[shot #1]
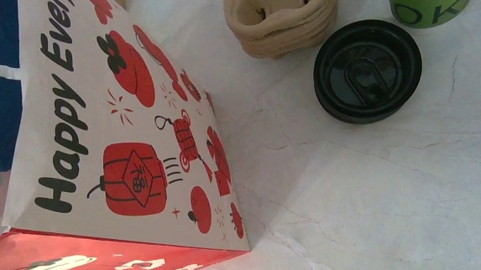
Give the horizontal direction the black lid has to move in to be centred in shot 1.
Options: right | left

left

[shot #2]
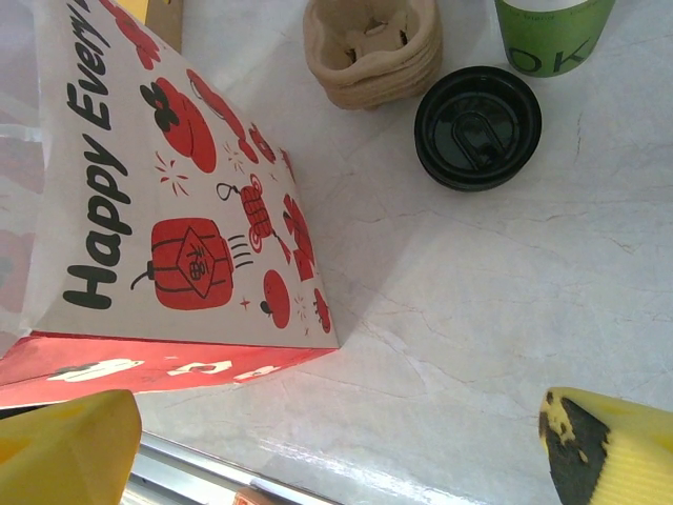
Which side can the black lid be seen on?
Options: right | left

right

